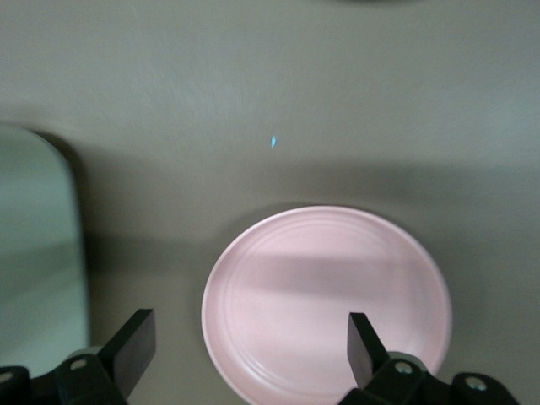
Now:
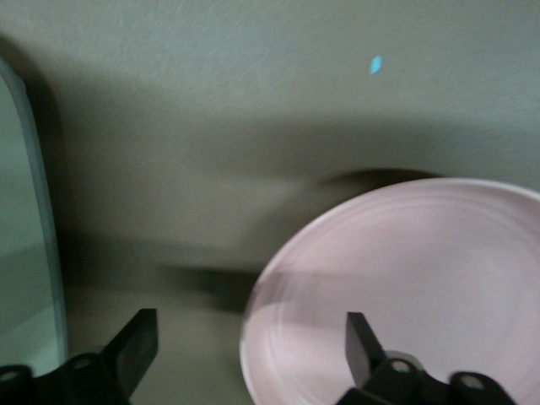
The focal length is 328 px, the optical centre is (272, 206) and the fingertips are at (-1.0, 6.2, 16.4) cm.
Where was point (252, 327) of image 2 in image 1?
[209, 297]
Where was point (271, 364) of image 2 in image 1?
[223, 324]
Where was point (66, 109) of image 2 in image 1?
[93, 172]
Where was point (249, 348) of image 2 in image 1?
[208, 312]
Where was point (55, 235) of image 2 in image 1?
[82, 238]
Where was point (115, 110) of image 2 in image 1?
[123, 173]
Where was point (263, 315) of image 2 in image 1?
[218, 290]
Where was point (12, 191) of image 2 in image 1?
[53, 216]
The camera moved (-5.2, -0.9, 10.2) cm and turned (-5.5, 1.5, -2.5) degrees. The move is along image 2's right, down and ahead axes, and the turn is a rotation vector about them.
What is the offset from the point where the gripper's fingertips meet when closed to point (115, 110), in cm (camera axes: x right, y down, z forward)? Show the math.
Same point in image 1: (123, 173)
Lens distortion: small, but the parallax is too slight for a reliable depth
Depth by eye ≈ 16.8 cm
Right of the camera = (x − centre x) × depth / focal length = (115 − 272) × 16.8 / 328 = -8.0 cm
Down from the camera = (y − centre y) × depth / focal length = (110 − 206) × 16.8 / 328 = -4.9 cm
Offset = (right, down, depth) − fingertips = (-8.0, -4.9, 16.8) − (-1.0, 6.2, 16.4) = (-7.0, -11.1, 0.4) cm
Between the fingers? no
